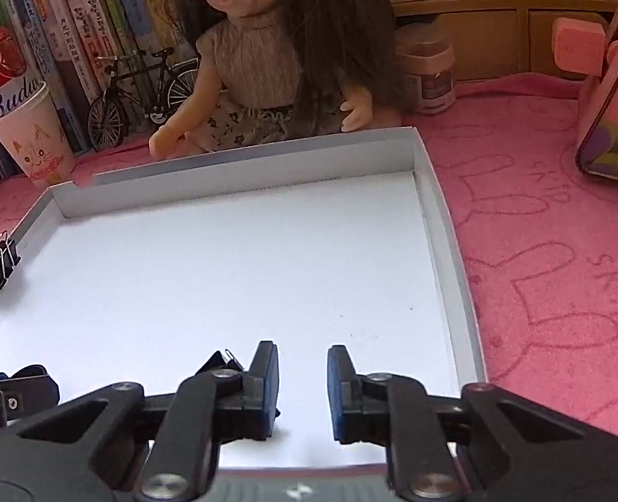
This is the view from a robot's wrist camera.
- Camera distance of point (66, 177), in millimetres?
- Roughly 445 millimetres
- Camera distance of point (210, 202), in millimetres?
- Roughly 337 millimetres
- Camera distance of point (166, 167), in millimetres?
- Roughly 333 millimetres
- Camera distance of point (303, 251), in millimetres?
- Roughly 276 millimetres
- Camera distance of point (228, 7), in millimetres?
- Roughly 307 millimetres
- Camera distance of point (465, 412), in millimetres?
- Roughly 85 millimetres
